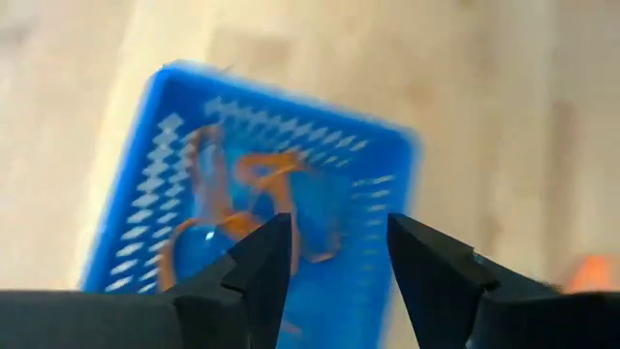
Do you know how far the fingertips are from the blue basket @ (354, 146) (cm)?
roughly 5.8 centimeters
